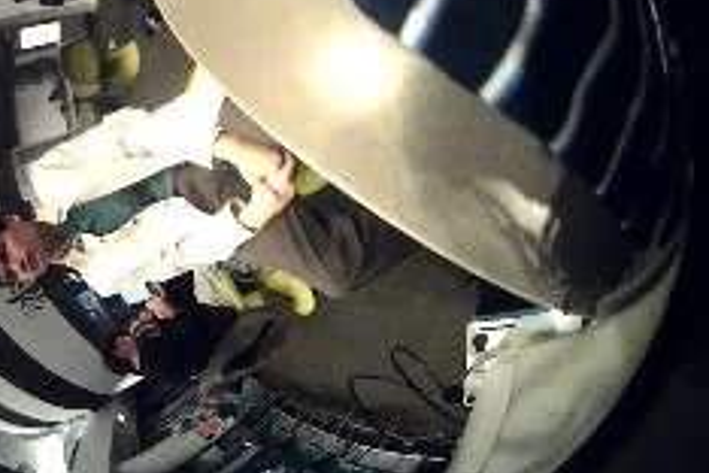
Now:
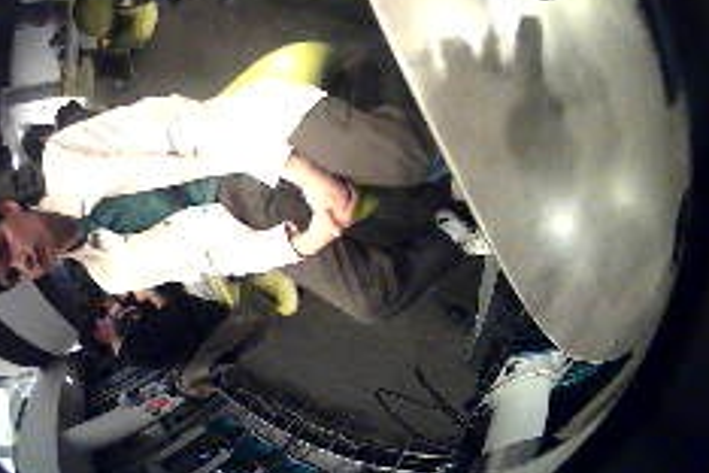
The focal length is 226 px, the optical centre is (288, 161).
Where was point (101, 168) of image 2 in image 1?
[72, 178]
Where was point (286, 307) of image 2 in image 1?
[304, 308]
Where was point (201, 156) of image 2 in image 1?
[150, 154]
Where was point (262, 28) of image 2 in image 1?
hidden
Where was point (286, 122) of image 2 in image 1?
[213, 108]
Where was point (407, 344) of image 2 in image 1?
[434, 326]
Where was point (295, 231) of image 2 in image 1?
[242, 207]
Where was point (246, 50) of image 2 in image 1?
hidden
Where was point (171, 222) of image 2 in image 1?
[140, 220]
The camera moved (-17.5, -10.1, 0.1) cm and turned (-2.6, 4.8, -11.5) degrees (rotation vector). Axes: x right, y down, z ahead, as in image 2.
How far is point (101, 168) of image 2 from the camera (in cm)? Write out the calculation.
Match in image 1: (72, 178)
Lens distortion: too large to triangulate
Depth by eye ≈ 36.9 cm
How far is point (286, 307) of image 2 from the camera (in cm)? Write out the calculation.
Match in image 1: (304, 308)
Lens distortion: too large to triangulate
Depth by eye ≈ 129.1 cm
